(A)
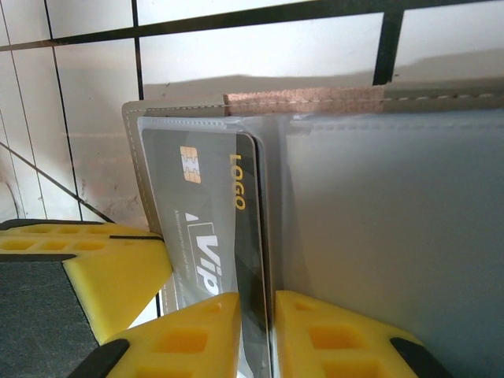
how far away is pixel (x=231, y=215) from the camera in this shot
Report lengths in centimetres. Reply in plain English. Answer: Approximately 8.9 centimeters.
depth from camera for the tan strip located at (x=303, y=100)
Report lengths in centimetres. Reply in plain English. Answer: The depth is 7.7 centimeters.
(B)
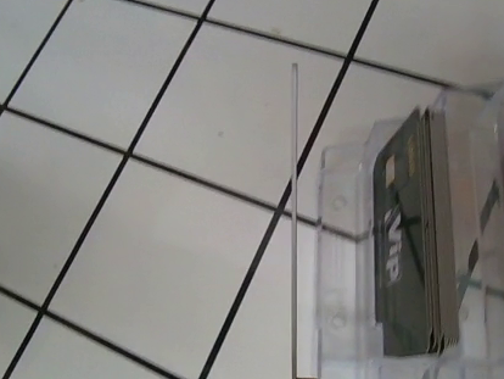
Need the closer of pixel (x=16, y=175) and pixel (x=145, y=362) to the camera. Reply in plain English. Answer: The closer one is pixel (x=145, y=362).
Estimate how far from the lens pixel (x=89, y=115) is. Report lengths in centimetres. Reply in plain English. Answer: 31.0 centimeters from the camera.
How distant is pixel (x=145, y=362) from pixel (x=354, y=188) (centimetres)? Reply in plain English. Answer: Around 14.1 centimeters, point to point.
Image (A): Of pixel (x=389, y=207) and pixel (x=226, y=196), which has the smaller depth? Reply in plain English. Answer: Pixel (x=389, y=207) is closest.
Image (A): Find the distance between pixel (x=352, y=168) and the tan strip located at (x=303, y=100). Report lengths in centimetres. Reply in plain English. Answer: ~2.4 centimeters
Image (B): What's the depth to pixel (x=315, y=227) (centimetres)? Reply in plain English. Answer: 25.0 centimeters, roughly.
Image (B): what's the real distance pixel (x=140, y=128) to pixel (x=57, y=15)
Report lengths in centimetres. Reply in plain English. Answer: Around 11.7 centimeters, point to point.
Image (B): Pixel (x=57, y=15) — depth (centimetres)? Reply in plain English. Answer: About 34.8 centimeters.
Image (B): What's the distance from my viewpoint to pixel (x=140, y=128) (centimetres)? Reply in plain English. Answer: I'd say 29.8 centimeters.
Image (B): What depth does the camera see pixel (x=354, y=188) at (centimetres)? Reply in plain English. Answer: Estimated at 25.3 centimeters.
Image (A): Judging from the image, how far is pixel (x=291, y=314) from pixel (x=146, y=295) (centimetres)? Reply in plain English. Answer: 6.7 centimeters
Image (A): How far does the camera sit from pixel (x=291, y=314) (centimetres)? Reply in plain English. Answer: About 7.4 centimeters from the camera.
